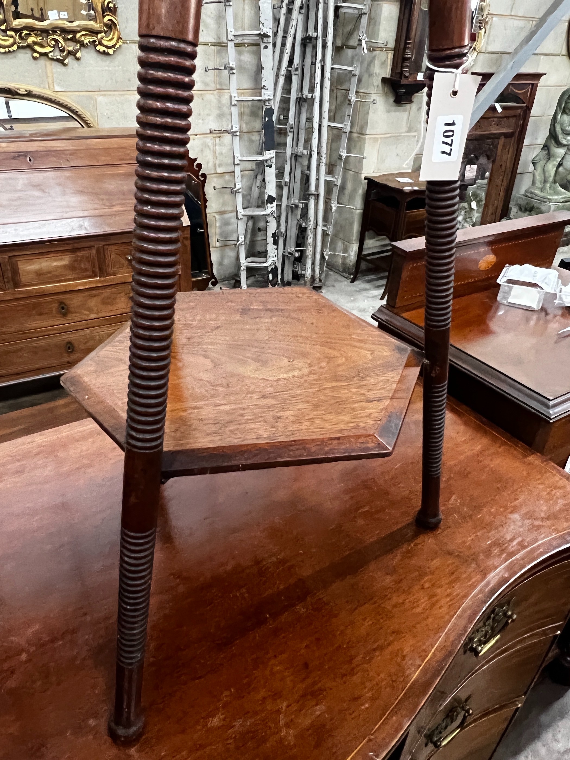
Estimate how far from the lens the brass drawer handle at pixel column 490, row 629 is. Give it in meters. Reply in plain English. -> Roughly 0.840 m.
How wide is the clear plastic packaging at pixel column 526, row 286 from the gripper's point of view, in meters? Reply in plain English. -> 0.116 m, roughly.
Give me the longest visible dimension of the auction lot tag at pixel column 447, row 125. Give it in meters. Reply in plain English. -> That's around 0.107 m.
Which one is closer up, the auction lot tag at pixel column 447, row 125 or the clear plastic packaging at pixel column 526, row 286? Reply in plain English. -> The auction lot tag is closest.
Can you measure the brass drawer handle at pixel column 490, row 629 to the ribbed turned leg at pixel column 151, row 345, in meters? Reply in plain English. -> I get 0.564 m.
